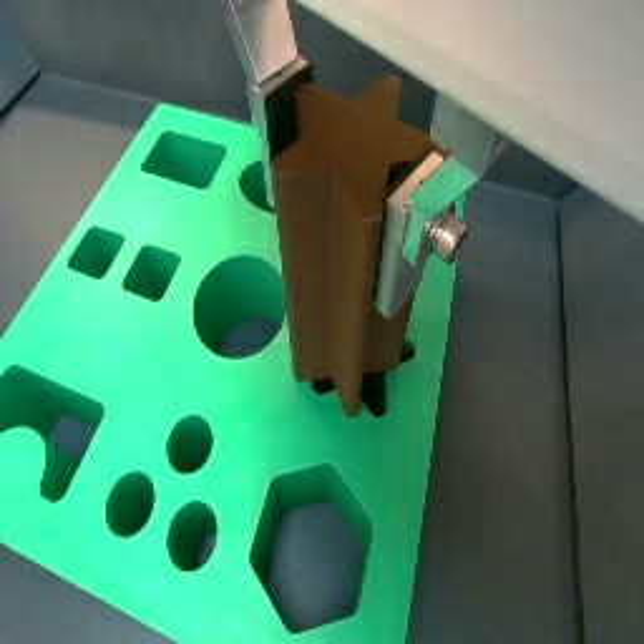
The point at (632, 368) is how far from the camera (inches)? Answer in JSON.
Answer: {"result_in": 8.6}
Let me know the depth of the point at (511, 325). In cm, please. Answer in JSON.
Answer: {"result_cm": 26.9}
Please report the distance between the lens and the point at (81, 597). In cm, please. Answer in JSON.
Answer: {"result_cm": 20.3}
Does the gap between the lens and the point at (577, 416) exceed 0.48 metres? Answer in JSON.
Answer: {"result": false}
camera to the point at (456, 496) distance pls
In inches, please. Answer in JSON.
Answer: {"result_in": 8.7}
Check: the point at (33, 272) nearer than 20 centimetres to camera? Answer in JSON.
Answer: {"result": false}
